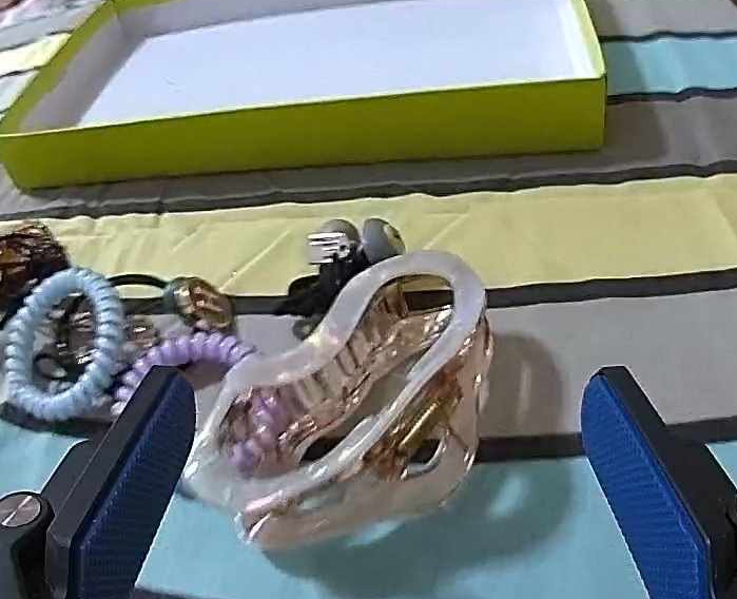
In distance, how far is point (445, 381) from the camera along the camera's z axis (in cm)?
15.5

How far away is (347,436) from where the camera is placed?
0.484 feet

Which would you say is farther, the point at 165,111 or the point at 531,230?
the point at 165,111

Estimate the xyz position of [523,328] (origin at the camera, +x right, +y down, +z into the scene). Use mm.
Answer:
(46, 9, 192)

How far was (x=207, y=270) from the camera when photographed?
0.232m

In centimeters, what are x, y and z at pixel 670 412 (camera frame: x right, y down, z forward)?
(8.2, 3.3, 16.3)

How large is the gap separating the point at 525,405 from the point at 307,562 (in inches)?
2.86

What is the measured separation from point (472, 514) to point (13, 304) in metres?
0.191

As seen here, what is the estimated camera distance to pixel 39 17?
462 millimetres

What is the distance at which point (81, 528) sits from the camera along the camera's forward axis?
7.5 centimetres

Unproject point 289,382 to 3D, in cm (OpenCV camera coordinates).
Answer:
(-1.9, 2.0, 15.7)

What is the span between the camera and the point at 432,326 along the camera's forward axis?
7.30 inches

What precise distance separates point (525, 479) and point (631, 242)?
0.090 m

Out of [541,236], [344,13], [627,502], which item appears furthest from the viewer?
[344,13]

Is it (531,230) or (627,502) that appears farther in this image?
(531,230)

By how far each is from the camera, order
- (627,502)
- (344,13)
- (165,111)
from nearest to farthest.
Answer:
(627,502)
(165,111)
(344,13)

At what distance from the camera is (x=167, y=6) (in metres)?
0.358

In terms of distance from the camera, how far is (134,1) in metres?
0.357

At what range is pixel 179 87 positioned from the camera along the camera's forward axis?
31.9 centimetres

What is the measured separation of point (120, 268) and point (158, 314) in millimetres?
33

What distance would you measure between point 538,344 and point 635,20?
0.204 metres

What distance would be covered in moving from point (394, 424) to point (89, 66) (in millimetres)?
308
